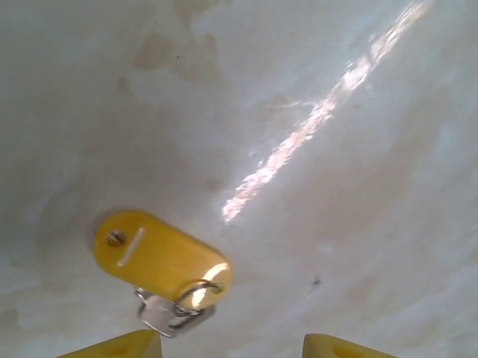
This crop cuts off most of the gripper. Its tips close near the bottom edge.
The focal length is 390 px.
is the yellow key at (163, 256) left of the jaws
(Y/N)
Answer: Y
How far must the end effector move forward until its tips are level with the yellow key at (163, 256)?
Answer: 1.4 inches
